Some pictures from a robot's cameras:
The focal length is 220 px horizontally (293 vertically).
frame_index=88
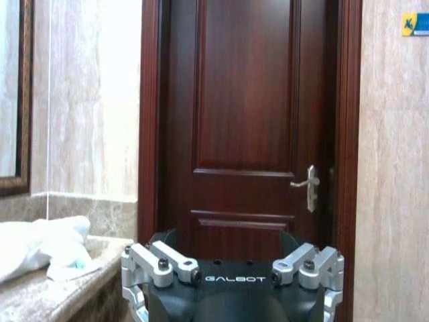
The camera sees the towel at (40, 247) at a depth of 60.3 centimetres.
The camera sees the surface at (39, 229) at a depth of 63.0 centimetres.
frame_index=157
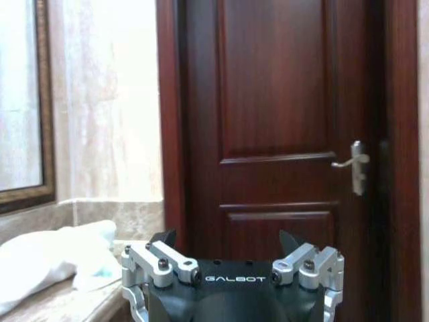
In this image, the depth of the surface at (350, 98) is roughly 79.6 centimetres.
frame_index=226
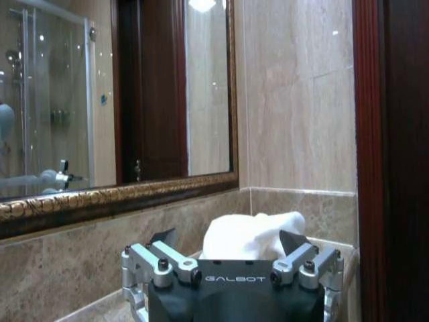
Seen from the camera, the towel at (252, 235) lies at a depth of 54.3 centimetres.
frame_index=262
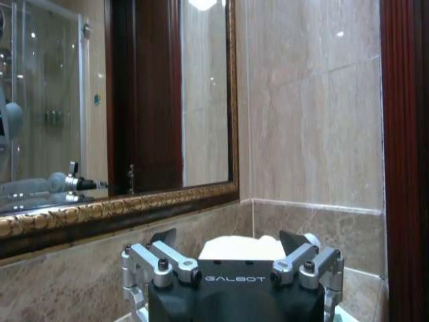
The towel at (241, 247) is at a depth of 48.2 centimetres.
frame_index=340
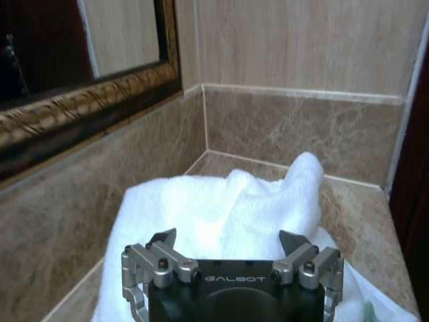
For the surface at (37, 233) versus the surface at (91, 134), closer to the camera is the surface at (37, 233).
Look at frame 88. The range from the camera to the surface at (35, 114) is 84.3 centimetres.
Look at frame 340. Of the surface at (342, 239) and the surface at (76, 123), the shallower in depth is the surface at (76, 123).
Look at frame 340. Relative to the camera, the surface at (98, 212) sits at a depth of 29.5 centimetres.
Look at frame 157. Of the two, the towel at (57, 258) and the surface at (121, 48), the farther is the surface at (121, 48).
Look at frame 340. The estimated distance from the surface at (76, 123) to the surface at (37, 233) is 9.8 centimetres.
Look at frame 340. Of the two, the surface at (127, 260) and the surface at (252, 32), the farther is the surface at (252, 32).
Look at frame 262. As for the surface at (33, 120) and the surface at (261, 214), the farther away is the surface at (33, 120).
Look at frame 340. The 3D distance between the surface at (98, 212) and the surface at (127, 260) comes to 17.0 centimetres.
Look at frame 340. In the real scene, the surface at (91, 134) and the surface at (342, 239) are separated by 35.9 centimetres, point to point.
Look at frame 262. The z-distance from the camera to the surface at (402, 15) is 50.1 centimetres.
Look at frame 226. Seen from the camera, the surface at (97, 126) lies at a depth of 182.1 centimetres.
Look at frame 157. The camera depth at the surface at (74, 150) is 87.9 centimetres.
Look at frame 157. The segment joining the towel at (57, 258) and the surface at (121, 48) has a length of 60.8 centimetres.
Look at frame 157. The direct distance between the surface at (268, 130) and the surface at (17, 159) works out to 104.2 centimetres.
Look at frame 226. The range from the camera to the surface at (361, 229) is 63.5 centimetres.
